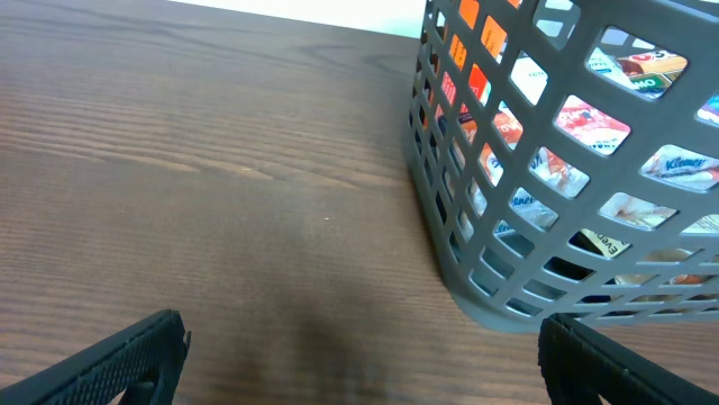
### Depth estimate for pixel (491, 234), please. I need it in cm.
19.1

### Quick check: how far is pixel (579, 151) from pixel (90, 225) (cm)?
29.8

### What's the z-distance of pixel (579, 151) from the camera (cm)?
13.7

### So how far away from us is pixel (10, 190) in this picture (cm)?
26.3

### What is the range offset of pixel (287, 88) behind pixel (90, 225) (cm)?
16.1

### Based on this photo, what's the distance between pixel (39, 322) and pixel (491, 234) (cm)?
25.7

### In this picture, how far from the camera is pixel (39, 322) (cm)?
20.5

